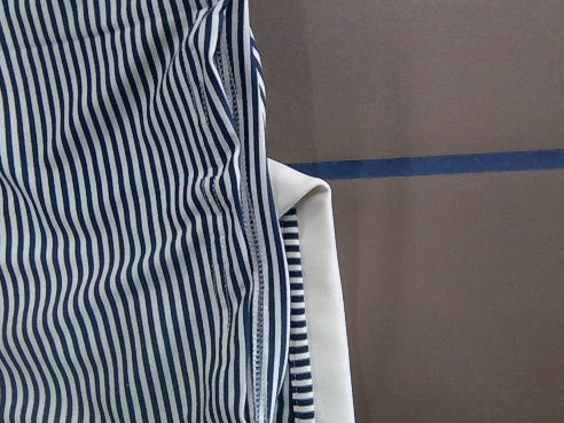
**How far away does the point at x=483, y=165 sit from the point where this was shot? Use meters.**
The depth is 0.274 meters.

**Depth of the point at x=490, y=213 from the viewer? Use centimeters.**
The depth is 27.4 centimeters.

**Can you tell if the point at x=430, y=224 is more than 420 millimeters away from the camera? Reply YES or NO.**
NO

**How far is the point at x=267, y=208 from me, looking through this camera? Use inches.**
Depth: 10.2 inches.

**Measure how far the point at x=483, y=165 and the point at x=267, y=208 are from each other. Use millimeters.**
Roughly 114 millimeters.

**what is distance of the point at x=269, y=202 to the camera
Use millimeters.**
260 millimeters from the camera.

